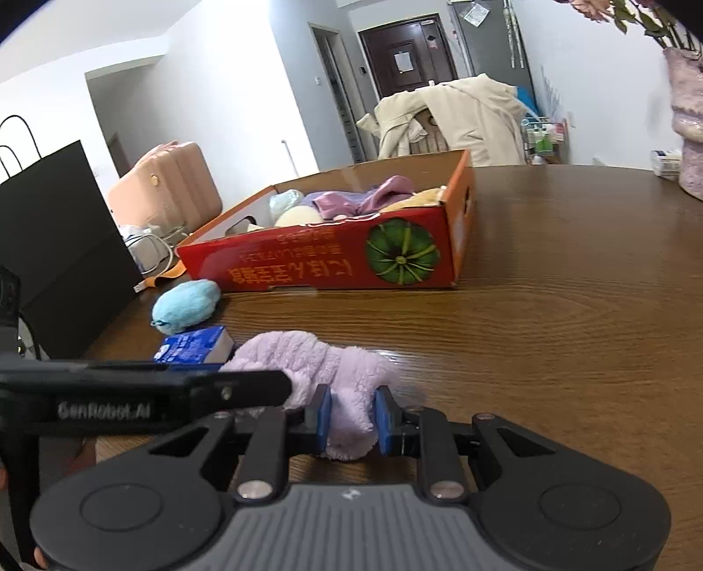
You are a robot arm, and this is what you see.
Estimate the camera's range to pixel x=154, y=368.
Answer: 10 cm
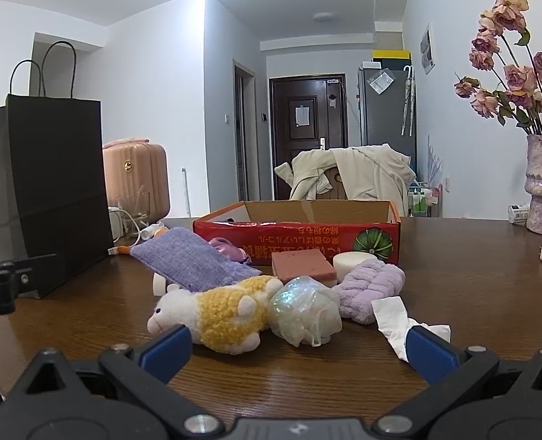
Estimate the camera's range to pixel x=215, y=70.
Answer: 314 cm
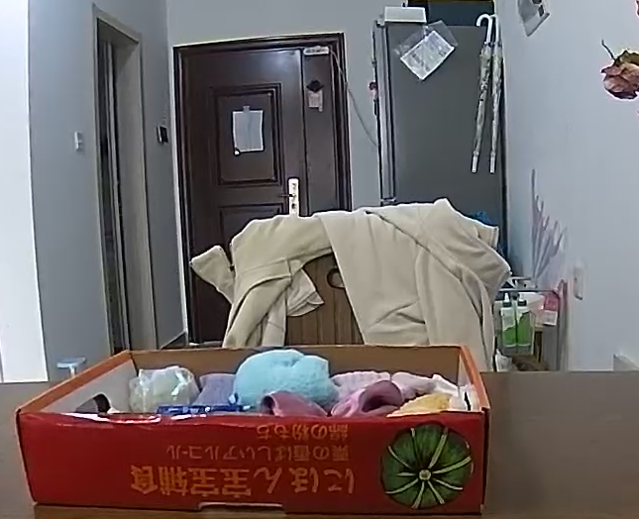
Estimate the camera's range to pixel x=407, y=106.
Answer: 323 cm
